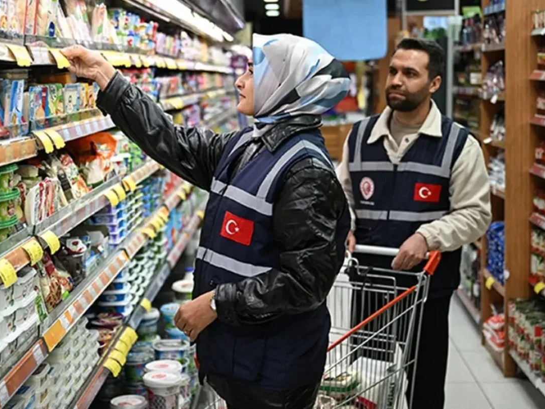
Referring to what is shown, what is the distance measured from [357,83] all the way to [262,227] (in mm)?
20979

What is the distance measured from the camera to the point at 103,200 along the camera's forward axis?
337 cm

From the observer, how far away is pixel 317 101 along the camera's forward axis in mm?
2421

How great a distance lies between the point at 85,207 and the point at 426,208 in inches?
58.0

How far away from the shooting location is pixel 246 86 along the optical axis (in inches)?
97.3

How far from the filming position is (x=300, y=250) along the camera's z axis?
2280 mm

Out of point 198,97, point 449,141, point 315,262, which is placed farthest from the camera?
point 198,97

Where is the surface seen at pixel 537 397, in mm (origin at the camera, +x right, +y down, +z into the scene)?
(1523, 1111, 4811)

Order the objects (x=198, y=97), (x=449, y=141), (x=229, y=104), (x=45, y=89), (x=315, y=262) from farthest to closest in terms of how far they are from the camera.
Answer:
1. (x=229, y=104)
2. (x=198, y=97)
3. (x=449, y=141)
4. (x=45, y=89)
5. (x=315, y=262)

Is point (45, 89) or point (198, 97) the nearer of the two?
point (45, 89)

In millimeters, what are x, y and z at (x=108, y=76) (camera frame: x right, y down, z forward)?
(-524, -408, 2627)

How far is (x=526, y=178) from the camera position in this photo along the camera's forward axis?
16.7 ft

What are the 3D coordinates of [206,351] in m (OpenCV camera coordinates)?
(-0.20, 0.44, 2.48)

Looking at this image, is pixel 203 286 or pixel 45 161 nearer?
pixel 203 286

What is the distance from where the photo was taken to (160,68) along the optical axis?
227 inches

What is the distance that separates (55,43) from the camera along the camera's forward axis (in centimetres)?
278

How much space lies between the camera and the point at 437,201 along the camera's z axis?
363 centimetres

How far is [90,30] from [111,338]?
52.4 inches

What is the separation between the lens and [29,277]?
8.14ft

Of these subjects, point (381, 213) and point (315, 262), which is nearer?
point (315, 262)

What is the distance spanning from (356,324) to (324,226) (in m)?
1.29

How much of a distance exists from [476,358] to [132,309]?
259 cm

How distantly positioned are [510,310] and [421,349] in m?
1.67
